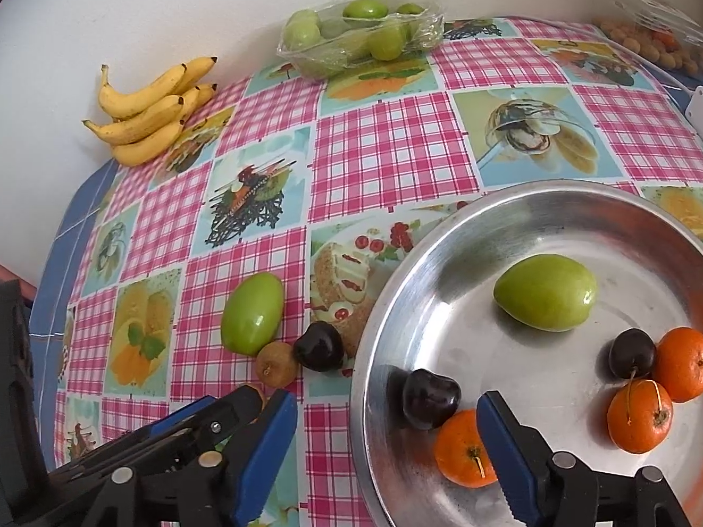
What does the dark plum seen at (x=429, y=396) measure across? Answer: 27 mm
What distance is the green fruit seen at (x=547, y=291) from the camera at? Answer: 142 mm
